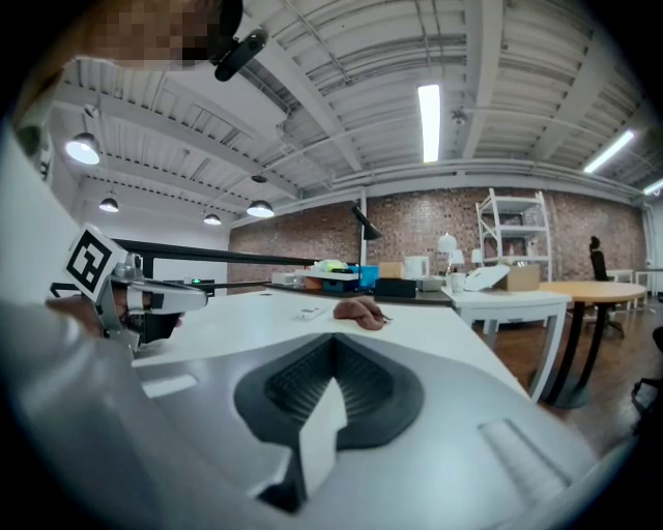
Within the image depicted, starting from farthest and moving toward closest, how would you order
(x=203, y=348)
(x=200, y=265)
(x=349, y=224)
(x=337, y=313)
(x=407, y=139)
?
(x=200, y=265)
(x=349, y=224)
(x=407, y=139)
(x=337, y=313)
(x=203, y=348)

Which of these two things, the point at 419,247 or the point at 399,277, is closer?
the point at 399,277

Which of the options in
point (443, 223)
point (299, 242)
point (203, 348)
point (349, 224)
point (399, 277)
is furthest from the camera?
point (299, 242)

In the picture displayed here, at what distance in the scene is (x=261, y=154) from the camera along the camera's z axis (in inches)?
101.41

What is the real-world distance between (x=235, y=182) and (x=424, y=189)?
4.462 m

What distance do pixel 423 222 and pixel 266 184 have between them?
3783 millimetres

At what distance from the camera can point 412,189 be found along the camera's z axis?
2.681 metres

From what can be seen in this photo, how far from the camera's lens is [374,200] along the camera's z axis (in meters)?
3.059

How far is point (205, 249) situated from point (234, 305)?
64.1 centimetres

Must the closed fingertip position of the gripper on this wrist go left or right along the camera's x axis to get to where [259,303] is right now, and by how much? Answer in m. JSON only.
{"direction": "left", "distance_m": 0.252}

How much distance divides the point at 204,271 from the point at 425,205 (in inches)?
273.15

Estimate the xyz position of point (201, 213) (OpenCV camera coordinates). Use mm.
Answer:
(-4395, -1462, 4159)

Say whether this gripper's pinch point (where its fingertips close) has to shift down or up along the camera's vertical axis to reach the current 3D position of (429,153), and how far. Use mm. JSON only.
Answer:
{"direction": "up", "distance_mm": 1429}

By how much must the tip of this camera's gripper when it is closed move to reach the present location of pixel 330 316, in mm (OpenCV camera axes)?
(-1, 106, 301)

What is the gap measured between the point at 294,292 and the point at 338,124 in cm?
230.2

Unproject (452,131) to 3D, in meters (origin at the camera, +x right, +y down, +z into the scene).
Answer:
(1.844, -1.963, 1.666)

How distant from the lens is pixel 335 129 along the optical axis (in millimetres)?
1772

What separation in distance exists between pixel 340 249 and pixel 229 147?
3.037m

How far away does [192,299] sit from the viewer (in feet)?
0.474

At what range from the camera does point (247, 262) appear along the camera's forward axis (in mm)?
1093

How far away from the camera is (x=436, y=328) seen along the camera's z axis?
0.964 ft

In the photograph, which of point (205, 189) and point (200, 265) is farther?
point (200, 265)

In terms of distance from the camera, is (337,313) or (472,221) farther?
(472,221)

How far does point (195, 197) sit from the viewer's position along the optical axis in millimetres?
3899

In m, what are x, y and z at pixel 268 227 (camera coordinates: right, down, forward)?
(-2.007, -0.944, 4.558)

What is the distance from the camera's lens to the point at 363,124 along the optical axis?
1.895 metres

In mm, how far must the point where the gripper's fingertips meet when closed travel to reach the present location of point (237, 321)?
321
